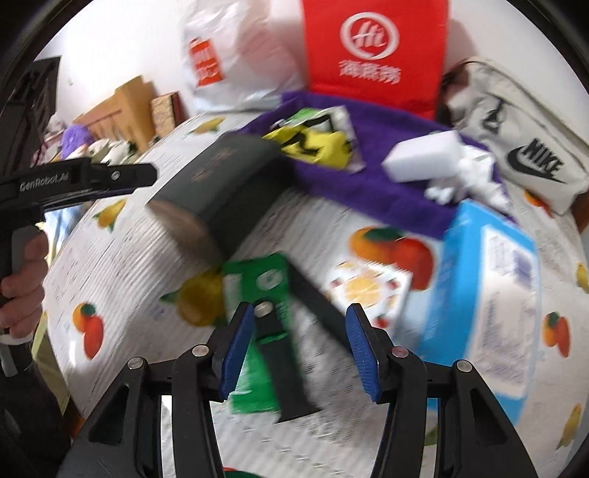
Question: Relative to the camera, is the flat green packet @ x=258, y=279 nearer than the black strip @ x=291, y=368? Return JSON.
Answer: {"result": false}

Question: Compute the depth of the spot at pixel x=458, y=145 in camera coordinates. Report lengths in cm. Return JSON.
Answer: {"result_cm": 16.8}

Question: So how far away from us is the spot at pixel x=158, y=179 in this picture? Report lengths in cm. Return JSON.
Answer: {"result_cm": 28.8}

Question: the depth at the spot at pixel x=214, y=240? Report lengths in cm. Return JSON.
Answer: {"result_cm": 16.7}

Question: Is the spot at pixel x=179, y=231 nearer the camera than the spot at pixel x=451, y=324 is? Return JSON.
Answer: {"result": false}

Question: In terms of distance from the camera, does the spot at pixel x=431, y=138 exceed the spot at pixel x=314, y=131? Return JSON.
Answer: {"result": false}

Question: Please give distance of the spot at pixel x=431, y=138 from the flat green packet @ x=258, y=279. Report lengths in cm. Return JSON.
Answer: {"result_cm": 22.4}

